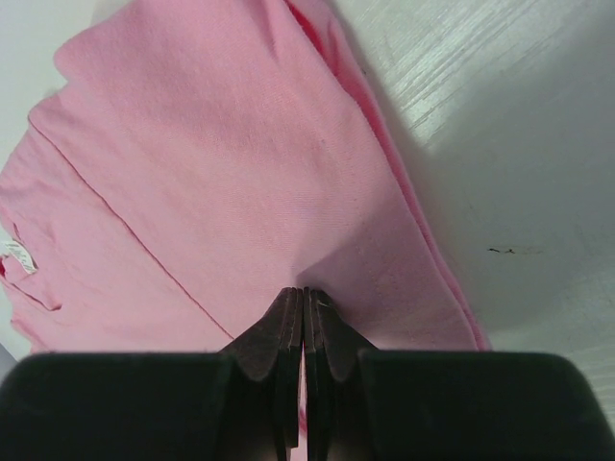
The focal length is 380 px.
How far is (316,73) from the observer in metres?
0.105

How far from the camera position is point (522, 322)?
0.359ft

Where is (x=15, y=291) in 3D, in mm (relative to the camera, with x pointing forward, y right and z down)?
(408, -316, 68)

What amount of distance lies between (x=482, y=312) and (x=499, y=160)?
0.159 ft

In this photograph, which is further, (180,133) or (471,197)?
(180,133)

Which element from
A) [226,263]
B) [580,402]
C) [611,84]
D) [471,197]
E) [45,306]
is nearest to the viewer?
[580,402]

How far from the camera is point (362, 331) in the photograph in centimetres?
14.6

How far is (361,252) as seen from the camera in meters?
0.127

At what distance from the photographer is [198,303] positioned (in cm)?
21.2

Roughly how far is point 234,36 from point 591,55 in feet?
0.300

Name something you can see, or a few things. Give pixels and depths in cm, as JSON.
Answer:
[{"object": "white neck label", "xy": [16, 254], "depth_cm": 34.4}]

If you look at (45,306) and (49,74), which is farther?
(45,306)

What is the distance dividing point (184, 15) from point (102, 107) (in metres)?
0.062

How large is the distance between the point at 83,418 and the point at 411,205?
9.7cm

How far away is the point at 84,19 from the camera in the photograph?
153 mm

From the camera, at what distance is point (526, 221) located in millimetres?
96

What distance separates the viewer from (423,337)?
132 mm

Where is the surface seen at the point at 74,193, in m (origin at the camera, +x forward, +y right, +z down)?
(0.223, -0.137, -0.021)
